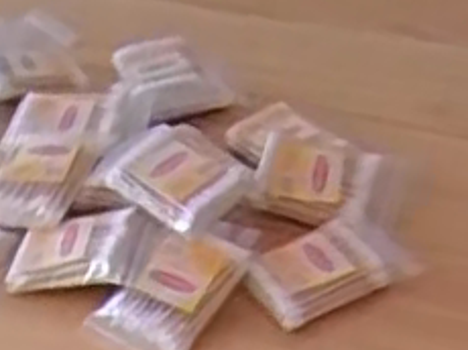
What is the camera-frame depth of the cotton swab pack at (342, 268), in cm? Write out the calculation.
Opposite edges: (260, 304), (396, 242)
True span across the line of sight ≈ 8.8 cm
Apparent span = sqrt((396 - 260)^2 + (304 - 242)^2) = 149 px
Focal length ≈ 1150 px
Depth = focal length * true span / apparent span = 1150 * 8.8 / 149 = 67.9 cm
